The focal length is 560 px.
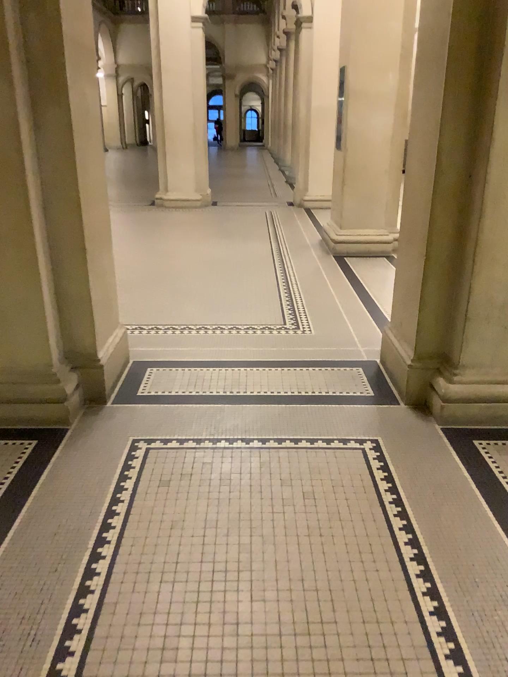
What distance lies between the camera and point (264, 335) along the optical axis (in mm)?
4133

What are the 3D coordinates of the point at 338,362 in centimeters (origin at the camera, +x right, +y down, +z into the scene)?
(56, 20, 368)

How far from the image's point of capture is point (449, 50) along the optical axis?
8.47 feet

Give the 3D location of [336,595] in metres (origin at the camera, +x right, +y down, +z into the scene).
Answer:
(0.28, 0.87, 1.86)

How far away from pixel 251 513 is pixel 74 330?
4.74 ft

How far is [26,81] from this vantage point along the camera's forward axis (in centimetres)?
254

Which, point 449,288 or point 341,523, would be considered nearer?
point 341,523

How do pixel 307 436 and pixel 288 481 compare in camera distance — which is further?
pixel 307 436

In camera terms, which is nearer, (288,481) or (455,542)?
(455,542)

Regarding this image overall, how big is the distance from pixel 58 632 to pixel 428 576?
4.01 ft

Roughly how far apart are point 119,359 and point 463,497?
219cm

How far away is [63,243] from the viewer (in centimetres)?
286

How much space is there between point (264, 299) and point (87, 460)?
2592 mm

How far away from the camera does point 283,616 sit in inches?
70.2

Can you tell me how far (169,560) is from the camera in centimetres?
200

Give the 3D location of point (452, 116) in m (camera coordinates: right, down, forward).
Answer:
(0.95, -1.02, 2.67)

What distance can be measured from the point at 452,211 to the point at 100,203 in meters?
1.89

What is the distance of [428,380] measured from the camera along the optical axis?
304cm

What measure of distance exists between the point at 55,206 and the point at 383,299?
9.78ft

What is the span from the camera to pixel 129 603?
71.9 inches

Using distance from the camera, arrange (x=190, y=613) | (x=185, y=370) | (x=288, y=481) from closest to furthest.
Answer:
1. (x=190, y=613)
2. (x=288, y=481)
3. (x=185, y=370)

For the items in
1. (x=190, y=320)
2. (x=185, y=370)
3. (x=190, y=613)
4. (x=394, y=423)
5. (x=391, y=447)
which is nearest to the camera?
(x=190, y=613)

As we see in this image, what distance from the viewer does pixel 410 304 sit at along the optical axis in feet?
9.92
